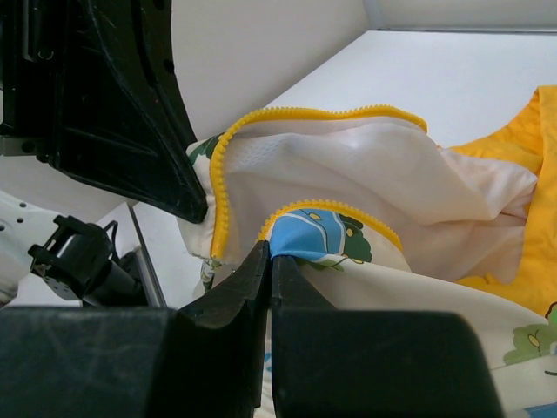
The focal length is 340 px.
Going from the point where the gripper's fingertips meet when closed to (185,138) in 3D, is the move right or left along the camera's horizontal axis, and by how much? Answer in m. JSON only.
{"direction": "left", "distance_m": 0.044}

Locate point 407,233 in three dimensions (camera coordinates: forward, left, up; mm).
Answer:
(234, -83, -19)

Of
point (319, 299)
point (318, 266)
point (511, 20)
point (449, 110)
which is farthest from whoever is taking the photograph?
point (511, 20)

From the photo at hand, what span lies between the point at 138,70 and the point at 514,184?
12.33 inches

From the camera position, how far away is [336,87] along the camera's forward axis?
711 millimetres

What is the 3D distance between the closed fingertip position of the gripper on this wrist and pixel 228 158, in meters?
0.050

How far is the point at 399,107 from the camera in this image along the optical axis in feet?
1.846

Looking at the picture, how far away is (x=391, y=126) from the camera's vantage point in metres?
0.203

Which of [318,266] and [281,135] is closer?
[318,266]

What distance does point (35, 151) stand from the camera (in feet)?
0.548

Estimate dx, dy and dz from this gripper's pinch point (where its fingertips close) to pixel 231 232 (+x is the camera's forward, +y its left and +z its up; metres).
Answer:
(0.016, 0.021, 0.006)

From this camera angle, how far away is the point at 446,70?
0.581 meters

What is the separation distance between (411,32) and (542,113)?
469 millimetres

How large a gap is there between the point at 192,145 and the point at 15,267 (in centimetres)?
74.9

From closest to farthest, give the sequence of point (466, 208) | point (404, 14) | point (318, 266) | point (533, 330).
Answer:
point (318, 266) < point (533, 330) < point (466, 208) < point (404, 14)

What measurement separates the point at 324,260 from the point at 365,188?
0.278ft

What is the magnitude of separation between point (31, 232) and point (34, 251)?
2.4 cm

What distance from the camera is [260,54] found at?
0.762 m

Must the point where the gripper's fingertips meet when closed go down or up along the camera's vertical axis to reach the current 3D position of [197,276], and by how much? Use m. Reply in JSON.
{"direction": "down", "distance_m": 0.081}

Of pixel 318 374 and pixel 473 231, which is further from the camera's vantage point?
pixel 473 231

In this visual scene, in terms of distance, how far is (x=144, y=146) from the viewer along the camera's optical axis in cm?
16.4

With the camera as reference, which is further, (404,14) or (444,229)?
(404,14)

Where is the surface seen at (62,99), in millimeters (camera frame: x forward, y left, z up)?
(161, 107, 51)

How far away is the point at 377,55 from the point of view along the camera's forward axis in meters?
0.737

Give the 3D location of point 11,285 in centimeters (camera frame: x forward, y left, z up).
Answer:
(69.5, 56.5, -16.2)

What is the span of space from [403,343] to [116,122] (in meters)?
0.172

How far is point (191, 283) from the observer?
0.483m
